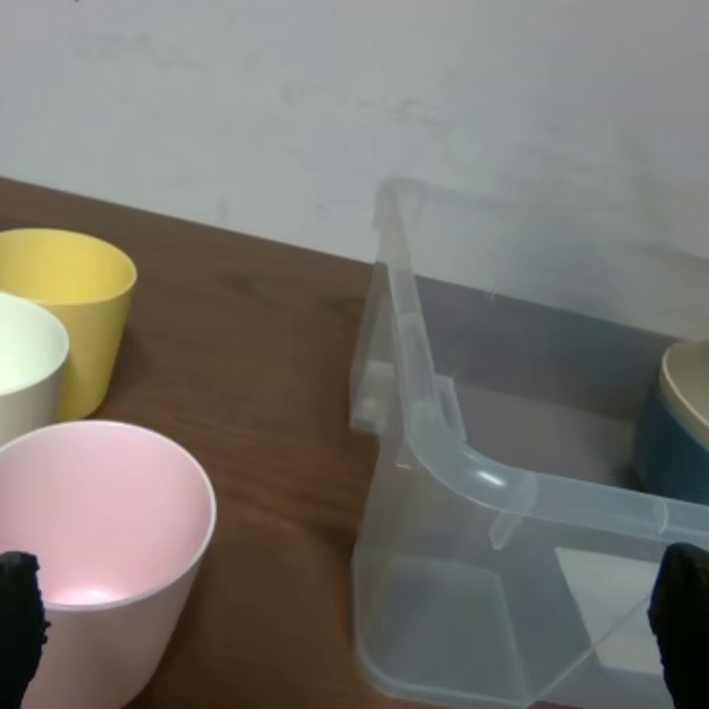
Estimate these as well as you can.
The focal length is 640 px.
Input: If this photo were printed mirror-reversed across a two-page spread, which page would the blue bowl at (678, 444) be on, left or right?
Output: left
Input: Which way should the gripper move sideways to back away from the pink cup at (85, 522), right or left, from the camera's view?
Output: right
